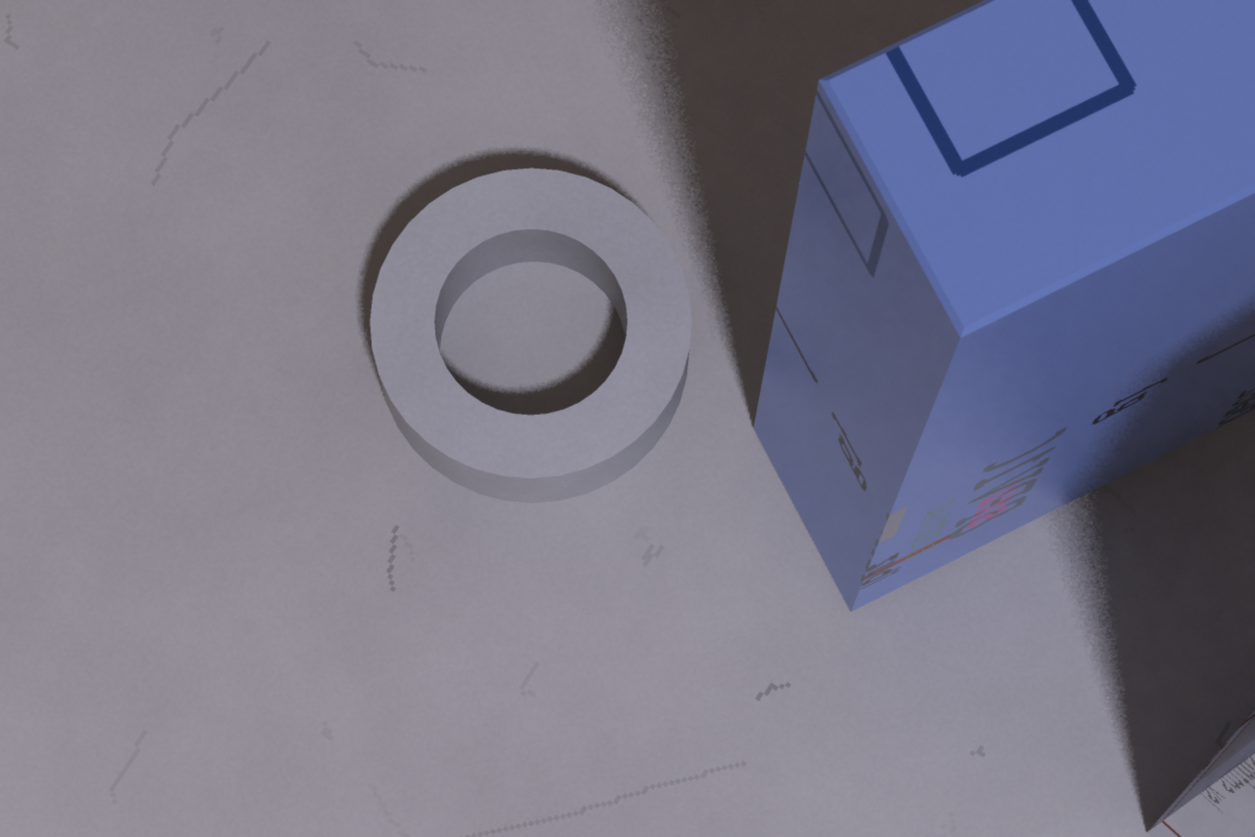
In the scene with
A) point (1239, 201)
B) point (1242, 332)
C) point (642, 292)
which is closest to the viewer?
point (1239, 201)

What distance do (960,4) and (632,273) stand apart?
82 mm

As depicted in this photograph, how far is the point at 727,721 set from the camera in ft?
1.810

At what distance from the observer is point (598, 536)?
0.559 m

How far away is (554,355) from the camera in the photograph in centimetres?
56.7

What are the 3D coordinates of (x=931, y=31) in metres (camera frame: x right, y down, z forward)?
(0.036, -0.046, 0.393)

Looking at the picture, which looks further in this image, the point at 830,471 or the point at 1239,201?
the point at 830,471

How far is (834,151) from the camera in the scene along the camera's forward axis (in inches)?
15.84

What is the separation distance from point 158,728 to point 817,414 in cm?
13.0

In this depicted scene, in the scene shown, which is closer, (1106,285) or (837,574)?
(1106,285)

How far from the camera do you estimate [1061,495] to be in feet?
1.797

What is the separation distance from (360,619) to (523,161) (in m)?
0.085

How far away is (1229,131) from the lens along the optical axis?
391 mm

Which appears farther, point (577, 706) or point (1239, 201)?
point (577, 706)

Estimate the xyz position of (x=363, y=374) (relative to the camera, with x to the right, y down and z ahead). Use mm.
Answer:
(-45, -7, 565)

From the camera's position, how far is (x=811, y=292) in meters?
0.458

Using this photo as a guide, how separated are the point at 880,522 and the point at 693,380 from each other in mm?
83

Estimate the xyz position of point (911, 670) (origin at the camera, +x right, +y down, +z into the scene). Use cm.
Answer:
(4.8, 4.2, 55.4)

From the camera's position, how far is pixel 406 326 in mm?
548

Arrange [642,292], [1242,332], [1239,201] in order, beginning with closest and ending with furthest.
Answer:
[1239,201] < [1242,332] < [642,292]

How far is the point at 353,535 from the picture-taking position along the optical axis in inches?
22.00

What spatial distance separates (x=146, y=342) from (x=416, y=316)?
0.051m

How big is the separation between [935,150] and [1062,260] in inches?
0.78
